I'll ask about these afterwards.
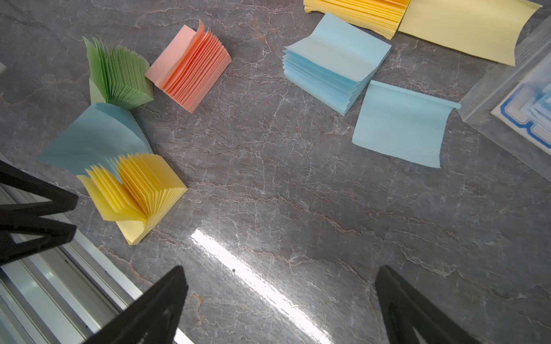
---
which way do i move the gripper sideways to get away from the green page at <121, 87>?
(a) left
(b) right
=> (b)
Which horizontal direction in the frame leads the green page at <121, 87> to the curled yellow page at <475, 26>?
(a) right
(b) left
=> (a)
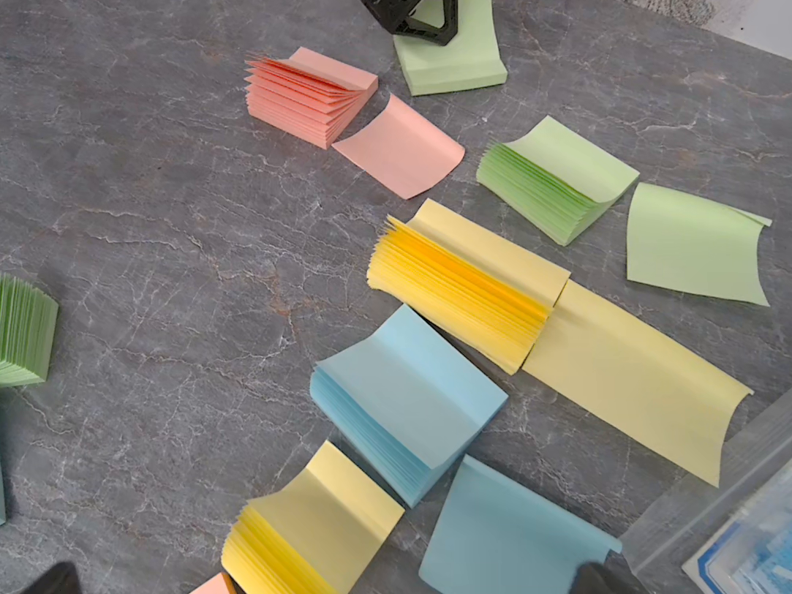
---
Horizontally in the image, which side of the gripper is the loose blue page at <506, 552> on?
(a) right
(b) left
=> (a)
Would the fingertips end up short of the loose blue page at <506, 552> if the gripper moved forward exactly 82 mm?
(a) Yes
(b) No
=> (a)
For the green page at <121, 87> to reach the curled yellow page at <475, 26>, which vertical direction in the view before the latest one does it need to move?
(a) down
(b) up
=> (b)
